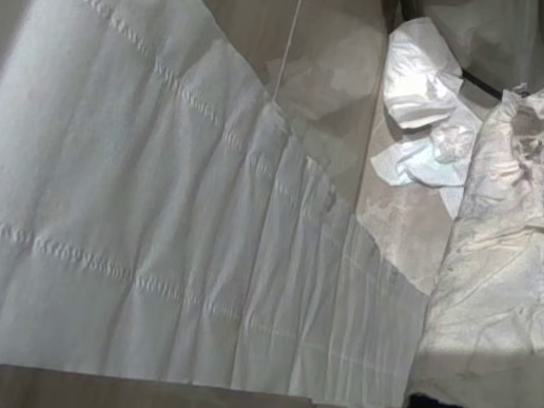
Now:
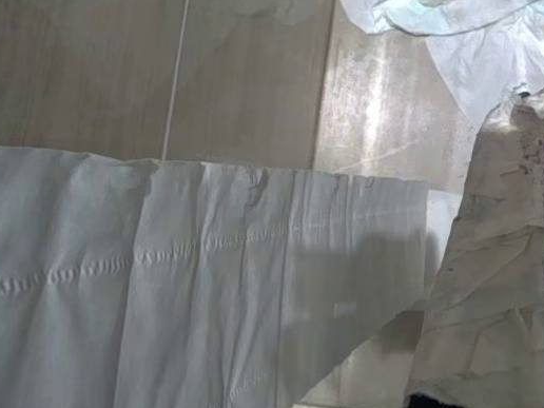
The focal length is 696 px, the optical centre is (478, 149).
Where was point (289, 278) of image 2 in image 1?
[342, 291]
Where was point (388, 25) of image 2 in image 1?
[409, 179]
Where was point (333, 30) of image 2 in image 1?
[363, 182]
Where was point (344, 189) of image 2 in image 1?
[378, 259]
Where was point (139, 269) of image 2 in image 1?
[278, 194]
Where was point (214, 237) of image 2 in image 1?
[309, 212]
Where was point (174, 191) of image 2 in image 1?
[297, 161]
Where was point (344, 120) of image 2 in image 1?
hidden
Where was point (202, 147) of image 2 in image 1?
hidden
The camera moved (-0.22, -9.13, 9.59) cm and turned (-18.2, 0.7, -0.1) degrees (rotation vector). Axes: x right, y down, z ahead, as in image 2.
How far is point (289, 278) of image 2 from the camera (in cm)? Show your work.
Same point in image 1: (342, 291)
Lens distortion: small
With the camera's turn undone = (342, 291) rotated by (18.2, -0.7, 0.1) degrees = (335, 67)
Disparity in y = 67 - 278 = -211 px
Pixels from centre = 67 - 149 = -82 px
Depth = (focal length · move down - pixels from centre · move ahead) / disparity = (696 · (-9.13) - (-82) · 9.59) / (-211) = (-6354.48 - (-786.38)) / (-211) = -5568.1 / (-211) = 26.4 cm
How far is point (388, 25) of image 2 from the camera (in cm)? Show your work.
Same point in image 1: (409, 179)
Lens distortion: small
With the camera's turn undone = (409, 179) rotated by (18.2, -0.7, 0.1) degrees = (398, -47)
Disparity in y = -47 - 25 = -72 px
Pixels from centre = -47 - 149 = -196 px
Depth = (focal length · move down - pixels from centre · move ahead) / disparity = (696 · (-9.13) - (-196) · 9.59) / (-72) = (-6354.48 - (-1879.64)) / (-72) = -4474.84 / (-72) = 62.2 cm
